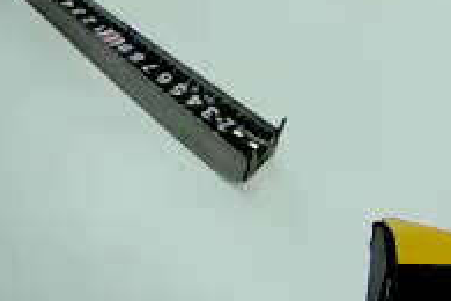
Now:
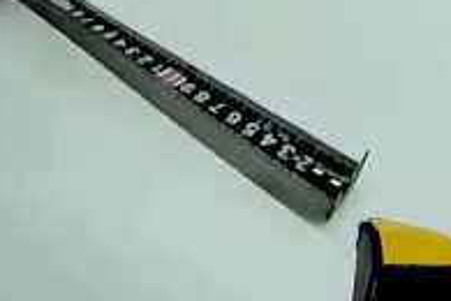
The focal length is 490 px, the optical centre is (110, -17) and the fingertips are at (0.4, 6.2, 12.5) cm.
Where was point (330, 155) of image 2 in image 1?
[251, 118]
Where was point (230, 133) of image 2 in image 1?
[160, 92]
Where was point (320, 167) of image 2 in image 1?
[240, 130]
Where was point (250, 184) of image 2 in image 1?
[177, 143]
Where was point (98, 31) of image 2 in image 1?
out of view
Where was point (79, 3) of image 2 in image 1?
out of view
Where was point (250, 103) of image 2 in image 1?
[181, 65]
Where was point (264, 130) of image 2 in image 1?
[191, 92]
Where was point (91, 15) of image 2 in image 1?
out of view
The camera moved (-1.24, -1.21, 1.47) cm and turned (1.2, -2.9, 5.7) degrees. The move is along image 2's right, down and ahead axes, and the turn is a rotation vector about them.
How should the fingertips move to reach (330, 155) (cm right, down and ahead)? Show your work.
Same point in image 1: (251, 118)
Lens distortion: too large to triangulate
Depth ~ 17.6 cm
Right of the camera ~ 8.9 cm
Down from the camera ~ 6.9 cm
Offset = (right, down, depth) - fingertips = (8.9, 6.9, 17.6) - (0.4, 6.2, 12.5) = (8.5, 0.7, 5.1) cm
Between the fingers? no
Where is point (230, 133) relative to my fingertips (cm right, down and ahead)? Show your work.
Same point in image 1: (160, 92)
Lens distortion: too large to triangulate
Depth ~ 19.7 cm
Right of the camera ~ 5.1 cm
Down from the camera ~ 6.3 cm
Offset = (right, down, depth) - fingertips = (5.1, 6.3, 19.7) - (0.4, 6.2, 12.5) = (4.7, 0.1, 7.2) cm
Between the fingers? no
